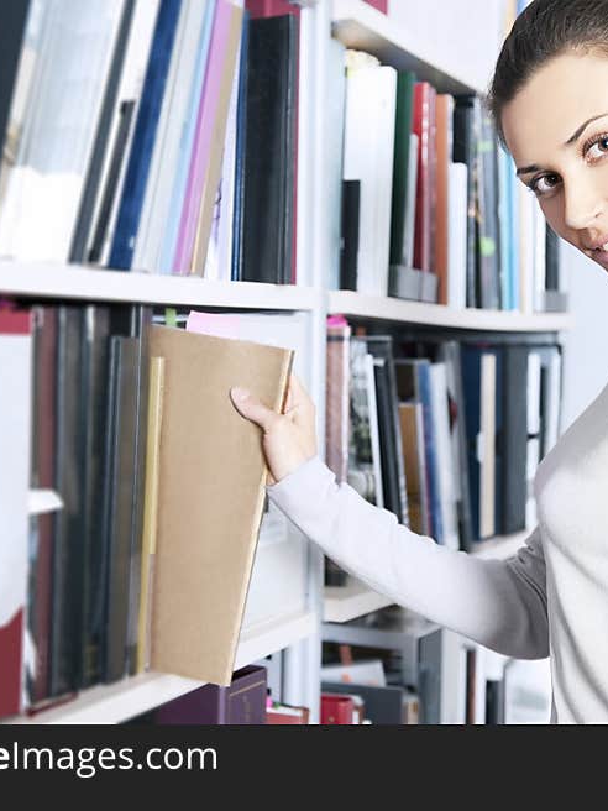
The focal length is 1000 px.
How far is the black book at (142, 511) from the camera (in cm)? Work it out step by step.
Endpoints: (147, 308), (135, 672)
Actual size ≈ 33.1 cm
Size in pixels = √((147 - 135)² + (672 - 308)²) = 364 px
Depth = focal length · actual size / size in pixels = 1000 · 33.1 / 364 = 90.9 cm
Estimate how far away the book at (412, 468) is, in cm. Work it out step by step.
Endpoints: (409, 402), (419, 533)
Actual size ≈ 19.7 cm
Size in pixels = √((419 - 409)² + (533 - 402)²) = 131 px
Depth = focal length · actual size / size in pixels = 1000 · 19.7 / 131 = 150.4 cm
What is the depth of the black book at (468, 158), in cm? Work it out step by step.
Endpoints: (464, 96), (467, 306)
Actual size ≈ 33.7 cm
Size in pixels = √((467 - 464)² + (306 - 96)²) = 210 px
Depth = focal length · actual size / size in pixels = 1000 · 33.7 / 210 = 160.5 cm
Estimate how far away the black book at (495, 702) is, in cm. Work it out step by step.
Endpoints: (495, 680), (494, 725)
Actual size ≈ 8.8 cm
Size in pixels = √((495 - 494)² + (725 - 680)²) = 45 px
Depth = focal length · actual size / size in pixels = 1000 · 8.8 / 45 = 195.6 cm
